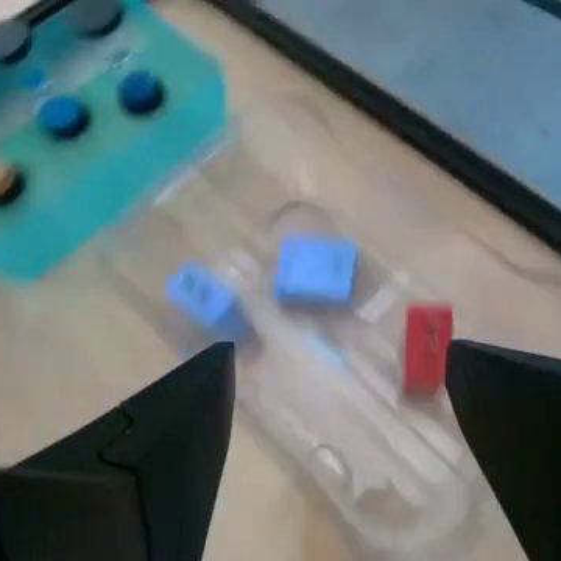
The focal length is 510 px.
### If one arm comes in from the left edge of the photo and another from the right, which arm is farther from the small red block at (x=429, y=317), left or right?
left

### If a flashlight at the blue block at (x=318, y=257) were aimed straight at the small red block at (x=429, y=317), which way across the photo would its beam point, right or left?
right

